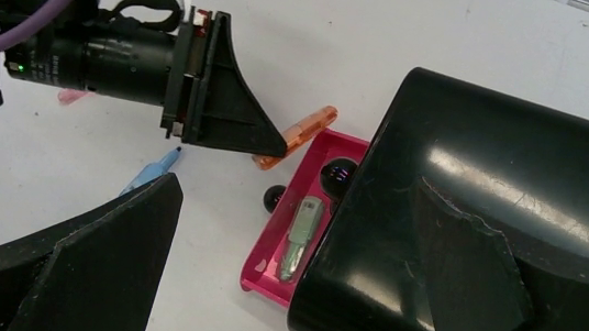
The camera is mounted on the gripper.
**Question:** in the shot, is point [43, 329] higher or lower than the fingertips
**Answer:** lower

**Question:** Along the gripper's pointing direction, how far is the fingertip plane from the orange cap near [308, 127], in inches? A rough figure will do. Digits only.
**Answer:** 7

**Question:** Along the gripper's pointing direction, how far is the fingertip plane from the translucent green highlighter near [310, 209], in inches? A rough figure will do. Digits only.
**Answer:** 5

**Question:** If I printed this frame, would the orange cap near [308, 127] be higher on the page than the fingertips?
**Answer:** yes

